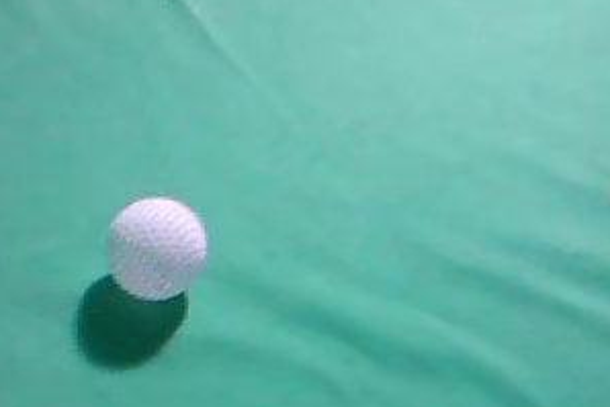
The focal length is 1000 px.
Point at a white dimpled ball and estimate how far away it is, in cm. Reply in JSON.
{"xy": [158, 234], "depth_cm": 36.9}
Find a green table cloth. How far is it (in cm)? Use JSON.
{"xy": [531, 131], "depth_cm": 49.5}
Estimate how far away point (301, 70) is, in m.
0.507
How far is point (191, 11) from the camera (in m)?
0.530
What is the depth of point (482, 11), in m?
0.556
